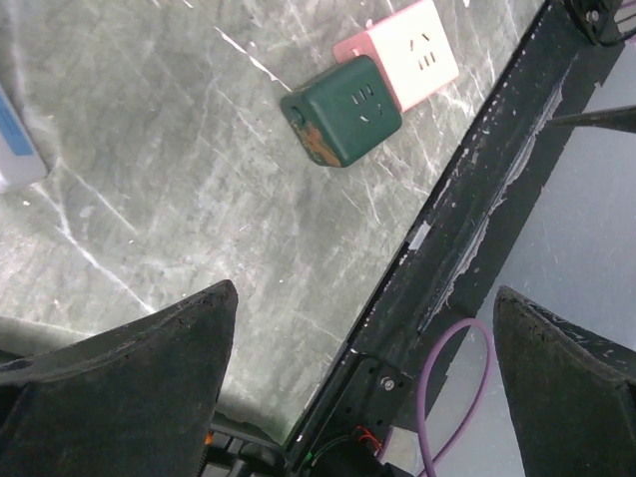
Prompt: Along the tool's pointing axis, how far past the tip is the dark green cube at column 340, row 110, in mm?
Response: 162

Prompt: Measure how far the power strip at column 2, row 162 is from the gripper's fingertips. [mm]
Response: 174

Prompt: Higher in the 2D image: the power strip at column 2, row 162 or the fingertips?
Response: the power strip at column 2, row 162

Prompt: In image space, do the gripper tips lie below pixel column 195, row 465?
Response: no

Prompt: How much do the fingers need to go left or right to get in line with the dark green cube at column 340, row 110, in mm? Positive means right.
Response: -22

